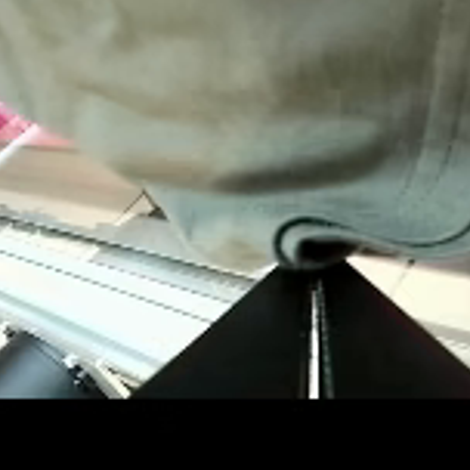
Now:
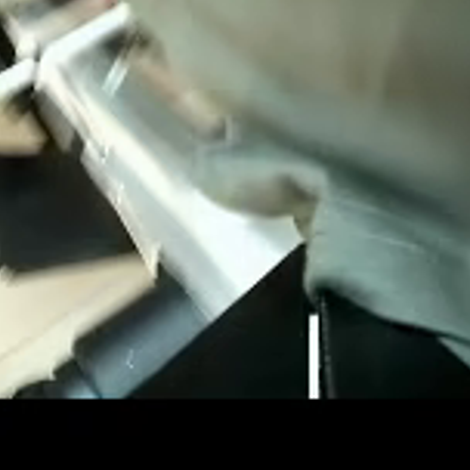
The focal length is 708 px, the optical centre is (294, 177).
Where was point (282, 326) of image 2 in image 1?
on the gripper
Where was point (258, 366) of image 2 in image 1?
on the gripper
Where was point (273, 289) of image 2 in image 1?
on the gripper
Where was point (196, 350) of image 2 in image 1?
on the gripper
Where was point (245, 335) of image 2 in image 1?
on the gripper
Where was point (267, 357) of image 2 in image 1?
on the gripper
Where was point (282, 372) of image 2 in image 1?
on the gripper
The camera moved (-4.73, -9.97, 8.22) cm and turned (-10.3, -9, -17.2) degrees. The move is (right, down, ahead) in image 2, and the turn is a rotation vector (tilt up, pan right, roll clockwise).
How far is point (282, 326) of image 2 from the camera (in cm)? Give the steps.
Match in image 1: it moves with the camera, so can't triangulate
Depth by eye ≈ 12.1 cm
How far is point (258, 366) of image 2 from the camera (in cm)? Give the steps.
Match in image 1: it moves with the camera, so can't triangulate
Depth by eye ≈ 10.7 cm
